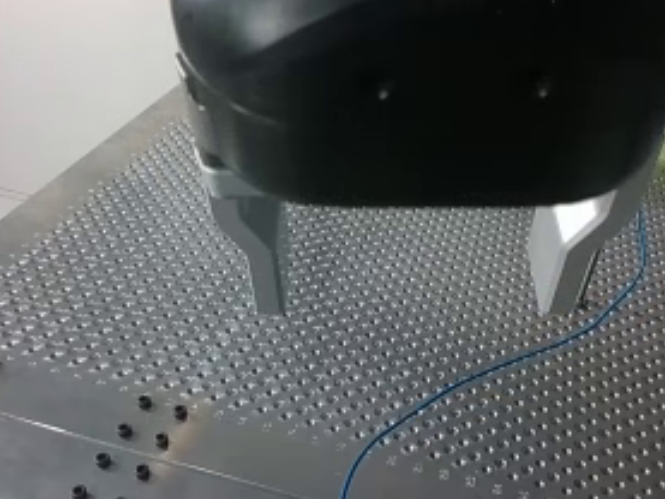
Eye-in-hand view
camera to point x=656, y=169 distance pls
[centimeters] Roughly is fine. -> 102
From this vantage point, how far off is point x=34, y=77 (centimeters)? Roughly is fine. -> 186
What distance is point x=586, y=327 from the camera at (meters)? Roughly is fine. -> 0.71
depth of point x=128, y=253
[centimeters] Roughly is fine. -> 75
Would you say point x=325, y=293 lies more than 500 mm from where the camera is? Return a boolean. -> true
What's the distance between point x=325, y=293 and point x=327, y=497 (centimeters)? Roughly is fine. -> 24
